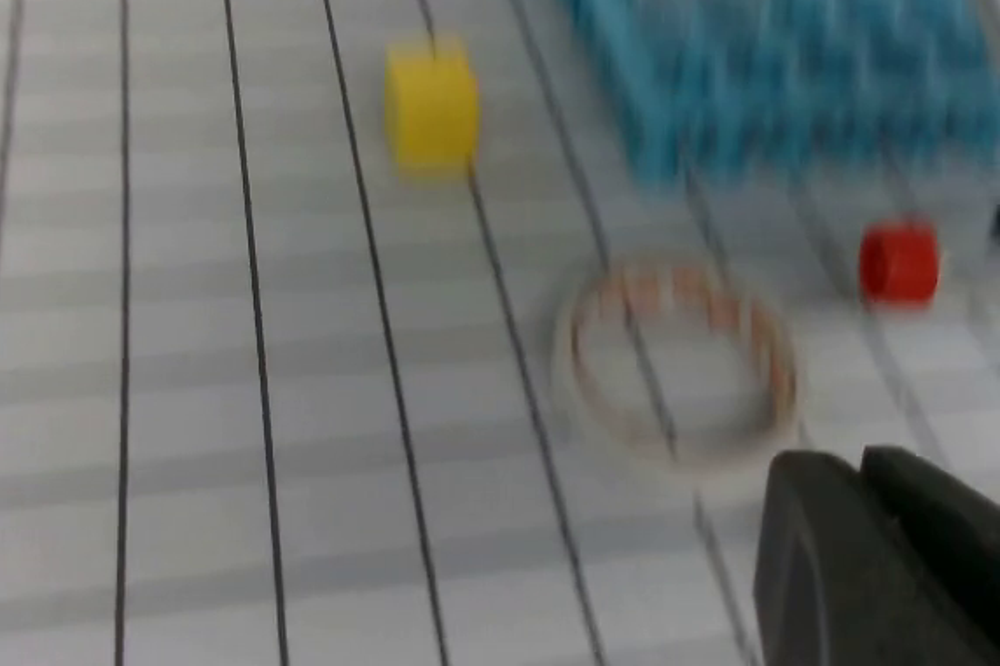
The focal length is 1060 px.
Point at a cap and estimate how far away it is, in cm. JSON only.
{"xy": [901, 259], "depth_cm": 44.8}
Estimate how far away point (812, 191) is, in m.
0.524
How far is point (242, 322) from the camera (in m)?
0.431
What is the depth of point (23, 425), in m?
0.388
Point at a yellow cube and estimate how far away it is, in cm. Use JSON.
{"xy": [430, 79], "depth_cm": 48.5}
